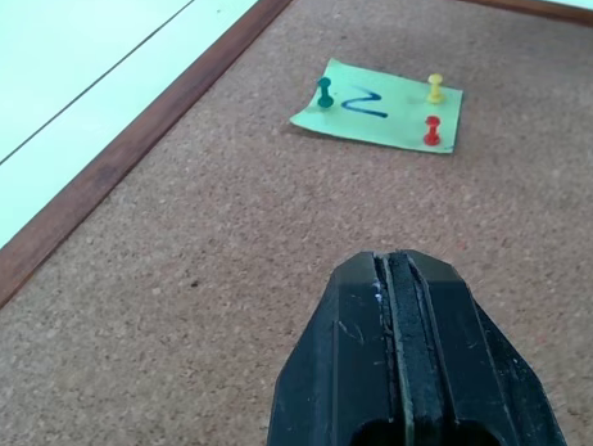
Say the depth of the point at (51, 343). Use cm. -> 17.0 centimetres.
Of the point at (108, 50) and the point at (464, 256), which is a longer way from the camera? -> The point at (108, 50).
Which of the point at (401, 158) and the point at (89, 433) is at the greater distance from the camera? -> The point at (401, 158).
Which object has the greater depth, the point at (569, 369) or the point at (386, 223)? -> The point at (386, 223).
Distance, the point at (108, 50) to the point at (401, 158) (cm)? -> 19.1 centimetres.
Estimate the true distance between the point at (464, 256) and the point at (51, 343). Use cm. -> 14.5 centimetres.
